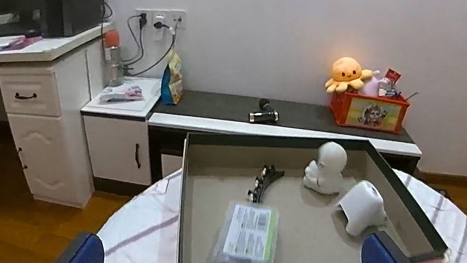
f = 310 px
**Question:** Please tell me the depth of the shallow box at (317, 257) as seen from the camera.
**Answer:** 0.321 meters

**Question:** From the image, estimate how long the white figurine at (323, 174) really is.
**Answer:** 0.071 meters

